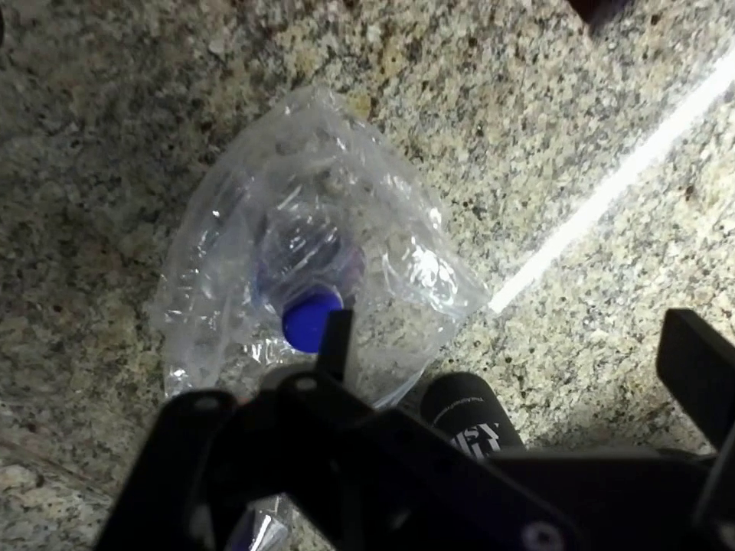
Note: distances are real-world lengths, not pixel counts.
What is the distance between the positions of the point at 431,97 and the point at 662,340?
29.3 cm

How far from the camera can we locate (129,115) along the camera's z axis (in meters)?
0.388

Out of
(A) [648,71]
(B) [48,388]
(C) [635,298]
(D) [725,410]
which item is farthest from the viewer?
(C) [635,298]

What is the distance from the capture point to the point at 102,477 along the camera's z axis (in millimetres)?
409

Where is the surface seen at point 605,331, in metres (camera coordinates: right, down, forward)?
(0.219, 0.052, 0.504)

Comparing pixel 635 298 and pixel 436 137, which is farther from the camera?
pixel 635 298

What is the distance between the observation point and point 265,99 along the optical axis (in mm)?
395

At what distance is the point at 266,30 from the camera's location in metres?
0.379

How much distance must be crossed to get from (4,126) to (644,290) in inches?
20.01

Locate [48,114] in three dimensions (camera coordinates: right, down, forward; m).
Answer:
(-0.206, -0.105, 0.382)

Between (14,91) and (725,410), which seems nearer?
(725,410)

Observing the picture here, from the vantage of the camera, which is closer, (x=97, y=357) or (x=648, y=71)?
(x=648, y=71)

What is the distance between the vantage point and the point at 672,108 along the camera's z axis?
432mm

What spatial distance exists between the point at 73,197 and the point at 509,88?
31.8cm

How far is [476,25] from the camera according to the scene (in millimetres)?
392

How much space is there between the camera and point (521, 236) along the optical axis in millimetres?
457

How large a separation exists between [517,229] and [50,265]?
1.153 ft

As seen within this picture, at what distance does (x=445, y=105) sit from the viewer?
0.410m

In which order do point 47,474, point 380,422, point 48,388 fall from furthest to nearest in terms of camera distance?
1. point 48,388
2. point 47,474
3. point 380,422

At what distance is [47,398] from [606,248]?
45.9 centimetres

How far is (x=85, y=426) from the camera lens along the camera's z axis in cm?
43.6

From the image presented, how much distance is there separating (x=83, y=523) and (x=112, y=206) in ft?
0.696

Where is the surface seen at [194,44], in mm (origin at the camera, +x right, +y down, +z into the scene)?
(-112, -151, 377)
